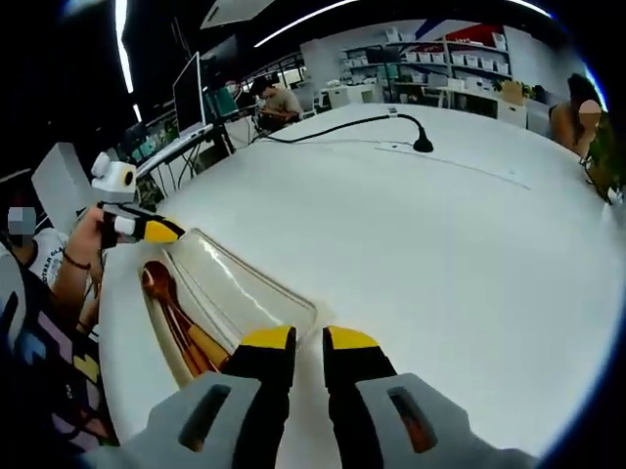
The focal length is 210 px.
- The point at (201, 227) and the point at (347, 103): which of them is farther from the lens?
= point at (347, 103)
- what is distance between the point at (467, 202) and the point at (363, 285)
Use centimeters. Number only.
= 16.3
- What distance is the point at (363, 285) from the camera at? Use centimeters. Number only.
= 15.0
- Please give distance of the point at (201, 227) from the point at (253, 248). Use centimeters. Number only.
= 13.1
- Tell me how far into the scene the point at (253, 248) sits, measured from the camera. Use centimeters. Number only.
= 21.5
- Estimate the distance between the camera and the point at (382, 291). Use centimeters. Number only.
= 14.2
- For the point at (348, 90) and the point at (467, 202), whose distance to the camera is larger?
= point at (348, 90)
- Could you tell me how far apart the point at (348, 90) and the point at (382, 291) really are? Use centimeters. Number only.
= 335.4
